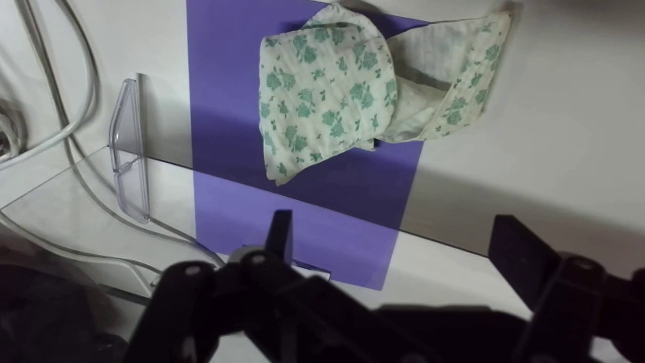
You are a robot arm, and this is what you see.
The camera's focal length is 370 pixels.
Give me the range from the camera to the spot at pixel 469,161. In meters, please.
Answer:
0.385 m.
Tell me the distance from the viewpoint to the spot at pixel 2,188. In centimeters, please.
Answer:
52.5 cm.
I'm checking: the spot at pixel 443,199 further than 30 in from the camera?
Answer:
No.
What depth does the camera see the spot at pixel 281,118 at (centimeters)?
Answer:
34.9 cm.
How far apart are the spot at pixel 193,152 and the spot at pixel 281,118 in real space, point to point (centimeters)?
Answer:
14.9 cm.
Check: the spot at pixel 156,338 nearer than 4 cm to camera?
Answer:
No.
